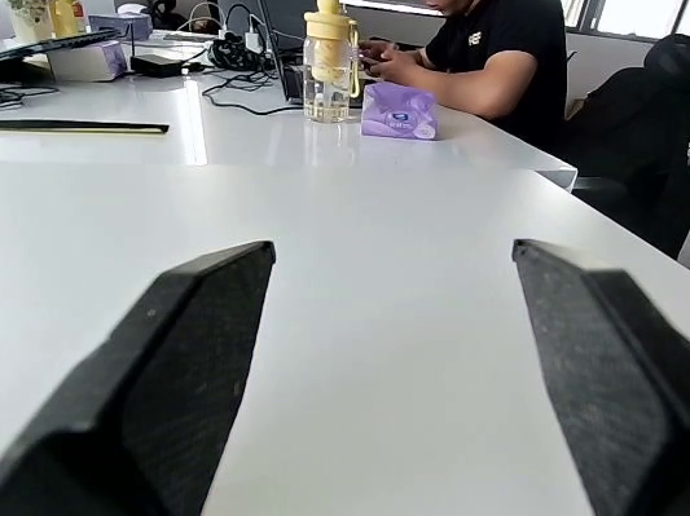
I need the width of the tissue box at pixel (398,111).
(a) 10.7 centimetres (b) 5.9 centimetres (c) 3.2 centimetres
a

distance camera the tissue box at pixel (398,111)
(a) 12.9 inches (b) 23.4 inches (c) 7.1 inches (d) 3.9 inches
b

